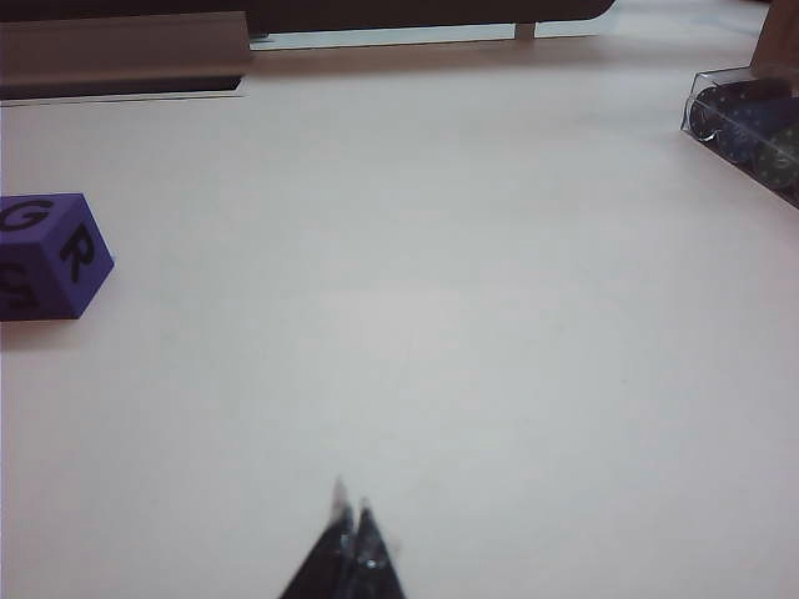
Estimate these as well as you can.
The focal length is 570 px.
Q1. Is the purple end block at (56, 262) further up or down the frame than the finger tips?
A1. up

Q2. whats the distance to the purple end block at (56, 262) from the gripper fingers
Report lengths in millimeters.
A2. 267

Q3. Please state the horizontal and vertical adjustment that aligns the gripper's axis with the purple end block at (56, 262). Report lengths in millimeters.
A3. left: 175 / down: 56

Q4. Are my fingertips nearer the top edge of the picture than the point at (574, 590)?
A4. yes

